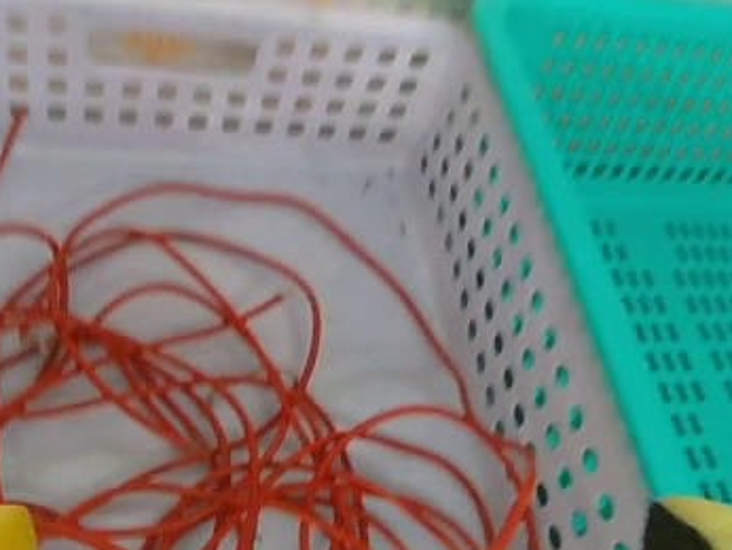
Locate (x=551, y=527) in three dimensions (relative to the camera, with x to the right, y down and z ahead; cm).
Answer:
(6.2, 8.5, 28.8)

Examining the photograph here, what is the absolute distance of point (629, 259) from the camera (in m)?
0.42

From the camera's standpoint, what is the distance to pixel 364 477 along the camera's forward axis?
31.2 cm

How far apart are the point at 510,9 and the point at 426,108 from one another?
2.40 inches

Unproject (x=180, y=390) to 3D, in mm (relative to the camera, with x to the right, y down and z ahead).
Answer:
(-68, 42, 304)

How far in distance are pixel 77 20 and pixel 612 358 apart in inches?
8.87

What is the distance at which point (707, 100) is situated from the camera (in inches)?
16.08

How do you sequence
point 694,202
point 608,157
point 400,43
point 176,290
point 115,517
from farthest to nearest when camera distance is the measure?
1. point 694,202
2. point 608,157
3. point 400,43
4. point 176,290
5. point 115,517

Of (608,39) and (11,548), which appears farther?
(608,39)

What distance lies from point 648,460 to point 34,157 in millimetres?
264

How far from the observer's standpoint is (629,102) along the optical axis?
0.40 meters

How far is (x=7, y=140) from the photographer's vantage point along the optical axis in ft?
1.09

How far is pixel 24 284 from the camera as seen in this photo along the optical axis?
1.000ft

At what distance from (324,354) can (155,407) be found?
0.07m

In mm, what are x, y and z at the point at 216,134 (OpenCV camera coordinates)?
(-67, -63, 365)

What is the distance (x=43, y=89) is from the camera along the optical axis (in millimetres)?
328

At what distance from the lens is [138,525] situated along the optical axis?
0.28m

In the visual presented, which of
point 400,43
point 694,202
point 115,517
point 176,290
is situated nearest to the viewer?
point 115,517

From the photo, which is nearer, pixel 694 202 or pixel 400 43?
pixel 400 43

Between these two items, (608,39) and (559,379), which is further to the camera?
(608,39)

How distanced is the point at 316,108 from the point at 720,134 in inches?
8.28

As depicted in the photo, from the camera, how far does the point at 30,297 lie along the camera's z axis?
30.6 centimetres

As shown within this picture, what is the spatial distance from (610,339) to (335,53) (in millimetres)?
169
